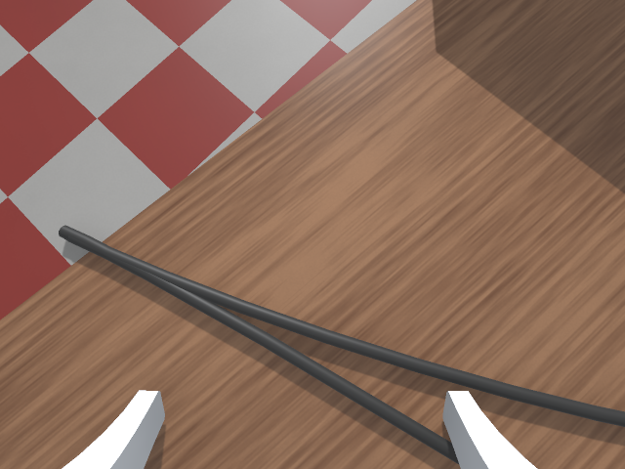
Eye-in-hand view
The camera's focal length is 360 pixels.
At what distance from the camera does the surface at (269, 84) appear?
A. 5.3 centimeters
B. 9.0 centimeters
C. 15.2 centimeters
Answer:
C.
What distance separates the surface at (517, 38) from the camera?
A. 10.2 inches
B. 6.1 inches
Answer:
B.
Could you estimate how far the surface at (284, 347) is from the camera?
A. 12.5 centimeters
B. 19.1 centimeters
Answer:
A.
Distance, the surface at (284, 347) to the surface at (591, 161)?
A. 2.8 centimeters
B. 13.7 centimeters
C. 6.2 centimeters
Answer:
B.
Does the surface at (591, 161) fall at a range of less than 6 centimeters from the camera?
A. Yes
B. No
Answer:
B.
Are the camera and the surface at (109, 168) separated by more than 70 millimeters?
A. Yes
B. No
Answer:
A.
